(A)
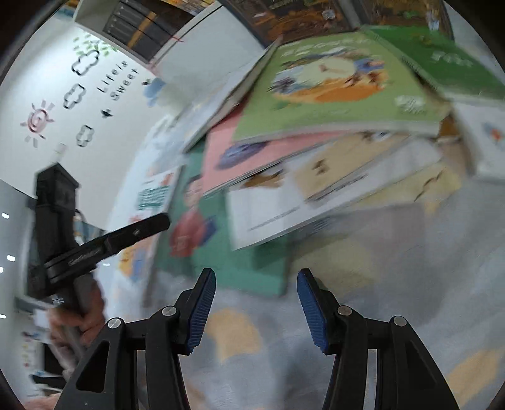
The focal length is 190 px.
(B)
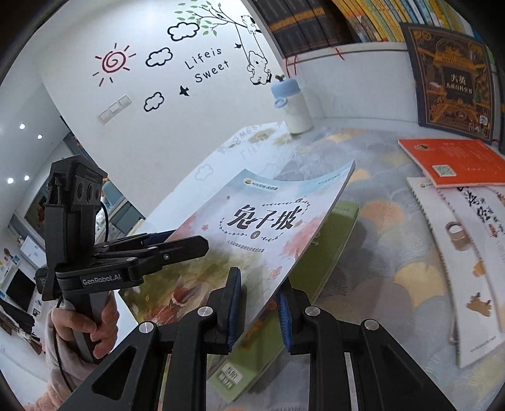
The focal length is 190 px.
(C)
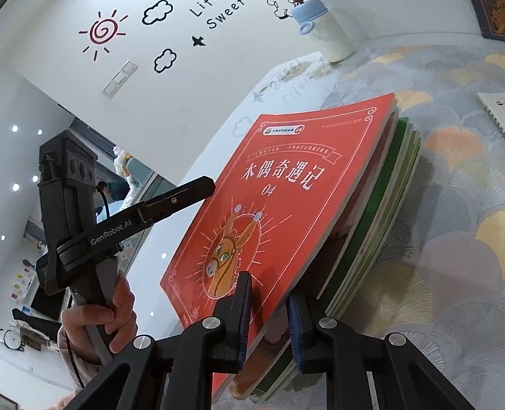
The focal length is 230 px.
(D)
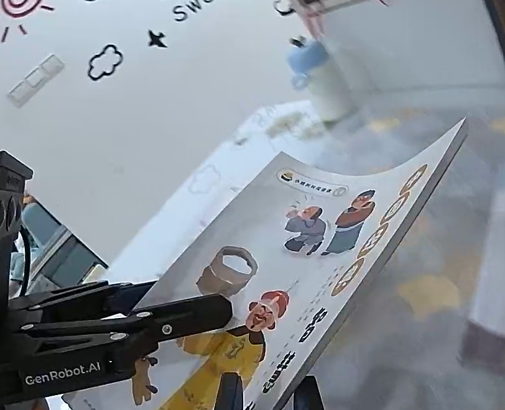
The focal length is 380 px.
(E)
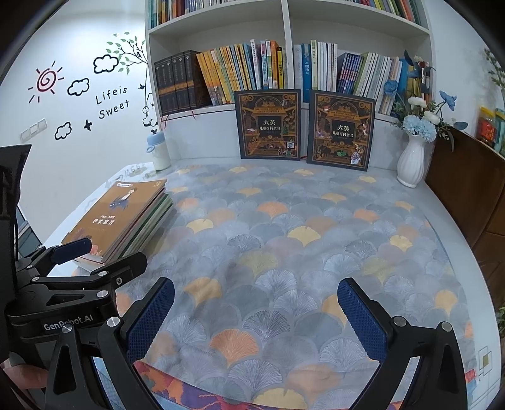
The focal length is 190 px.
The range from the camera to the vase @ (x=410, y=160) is 16.2 inches.
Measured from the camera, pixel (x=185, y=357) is 7.1 inches away.
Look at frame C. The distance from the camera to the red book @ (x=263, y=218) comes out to 6.0 inches.
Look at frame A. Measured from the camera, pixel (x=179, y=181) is 10.0 inches away.
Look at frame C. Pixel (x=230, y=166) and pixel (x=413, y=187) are 6.9 inches apart.
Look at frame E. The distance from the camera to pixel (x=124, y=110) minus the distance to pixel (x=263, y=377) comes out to 47.7 inches.
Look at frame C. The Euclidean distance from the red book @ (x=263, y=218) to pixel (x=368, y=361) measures 4.4 inches.
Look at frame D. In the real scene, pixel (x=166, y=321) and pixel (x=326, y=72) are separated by 20.4 inches, point to point.
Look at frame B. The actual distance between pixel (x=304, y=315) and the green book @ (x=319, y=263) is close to 3.7 inches.
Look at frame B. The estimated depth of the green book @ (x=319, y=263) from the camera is 6.4 inches.
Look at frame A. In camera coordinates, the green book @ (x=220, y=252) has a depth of 6.4 inches.
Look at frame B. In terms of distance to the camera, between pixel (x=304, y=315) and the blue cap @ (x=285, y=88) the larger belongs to the blue cap @ (x=285, y=88).
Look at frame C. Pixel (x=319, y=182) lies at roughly 5.2 inches from the camera.
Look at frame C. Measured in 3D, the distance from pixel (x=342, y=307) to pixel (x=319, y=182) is 3.1 inches.
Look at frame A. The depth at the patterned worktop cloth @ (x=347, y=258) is 4.0 inches.
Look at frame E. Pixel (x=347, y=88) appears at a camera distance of 18.6 inches.
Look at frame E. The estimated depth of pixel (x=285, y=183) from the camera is 18.7 inches.
